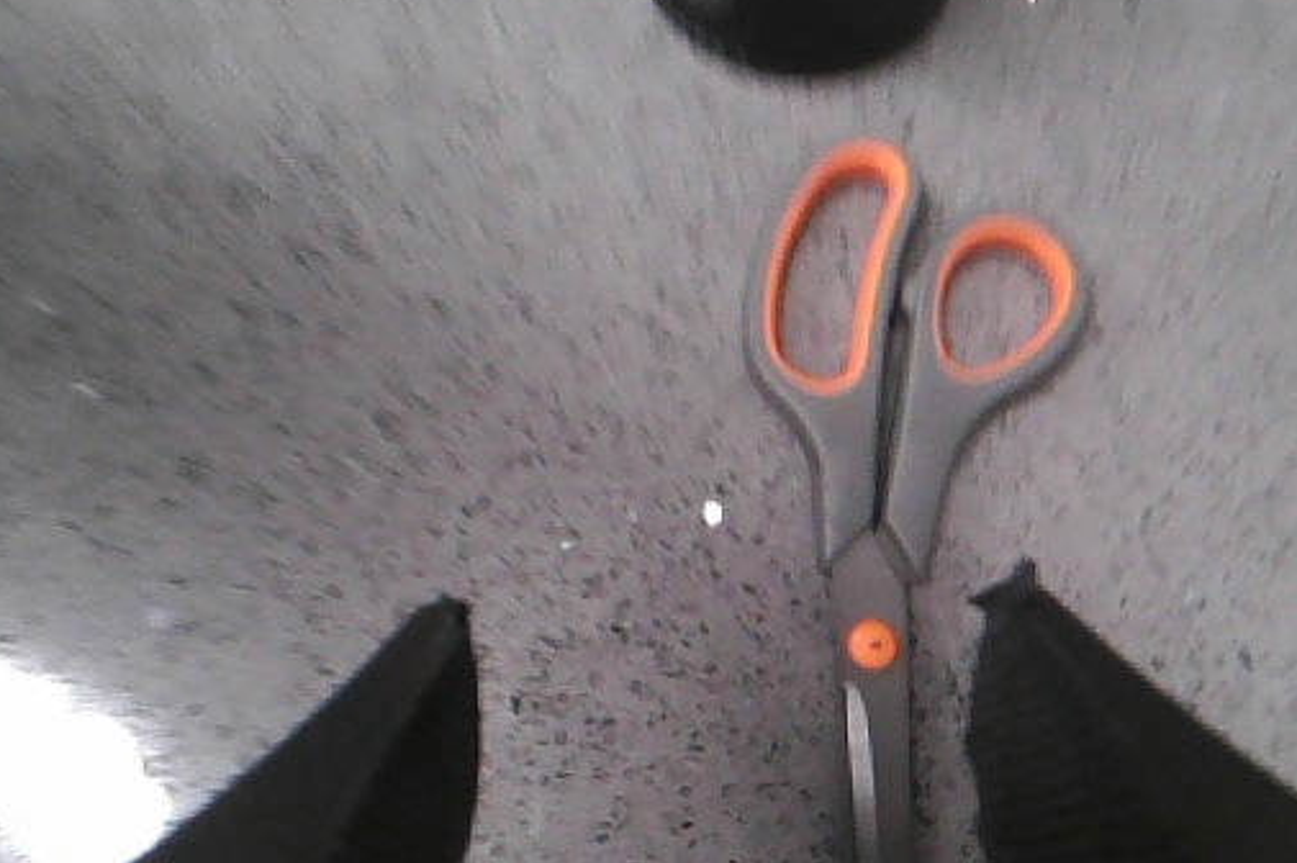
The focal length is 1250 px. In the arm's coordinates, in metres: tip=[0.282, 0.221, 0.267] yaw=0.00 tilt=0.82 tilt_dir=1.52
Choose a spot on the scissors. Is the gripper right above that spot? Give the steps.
Scissors: pixel (887, 425)
Going straight down, the gripper lands at: (703, 842)
Gap right in the image ≈ 0.044 m
Gap up in the image ≈ 0.087 m
Image right, in the arm's axes = (cos(yaw), sin(yaw)) = (cos(0.00), sin(0.00)) = (1.000, 0.000)
Image up, in the arm's axes = (-sin(yaw), cos(yaw)) = (0.000, 1.000)
Move = gap right * image right + gap up * image up = 0.044 * (1.000, 0.000) + 0.087 * (0.000, 1.000) = (0.044, 0.087) m
Goal = tip + move = (0.282, 0.221) + (0.044, 0.087) = (0.326, 0.308) m
Length of the move = sqrt(0.044^2 + 0.087^2) = 0.097 m
Lined up (within 0.02 m)? 0.097 >= 0.02, so no
